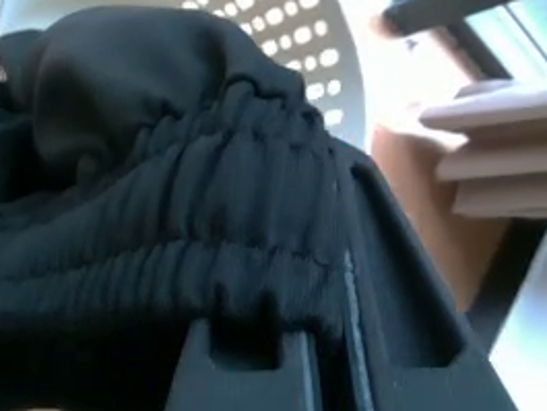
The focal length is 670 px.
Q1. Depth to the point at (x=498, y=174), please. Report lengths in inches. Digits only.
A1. 41.9

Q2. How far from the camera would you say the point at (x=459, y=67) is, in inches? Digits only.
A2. 46.5

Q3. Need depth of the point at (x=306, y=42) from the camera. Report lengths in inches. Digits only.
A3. 31.3

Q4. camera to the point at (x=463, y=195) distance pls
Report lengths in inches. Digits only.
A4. 46.1

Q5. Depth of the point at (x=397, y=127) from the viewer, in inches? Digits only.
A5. 44.3

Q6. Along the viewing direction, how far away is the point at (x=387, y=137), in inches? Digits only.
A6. 44.1

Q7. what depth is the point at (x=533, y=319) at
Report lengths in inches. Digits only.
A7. 44.7

